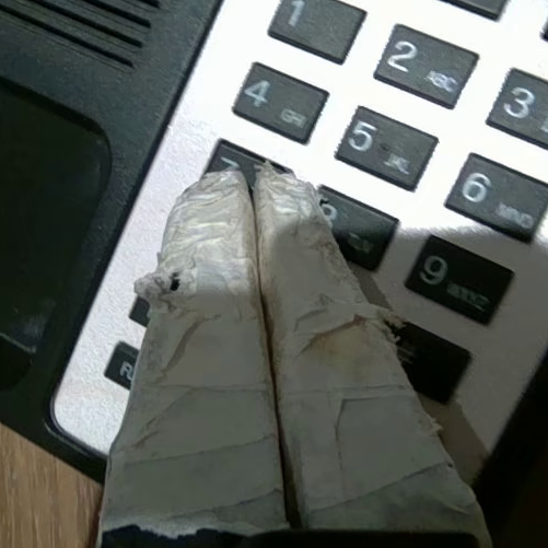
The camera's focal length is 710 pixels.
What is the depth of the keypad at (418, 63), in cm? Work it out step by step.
Physical size ≈ 1.5 cm
Edges: (385, 50), (466, 82)
Size in the image = √((466 - 385)² + (82 - 50)²) = 87 px
Distance from the camera = focal length × physical size / size in the image = 710 × 1.5 / 87 = 12.2 cm
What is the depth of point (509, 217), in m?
0.12
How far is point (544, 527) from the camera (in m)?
0.15
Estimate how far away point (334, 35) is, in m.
0.12
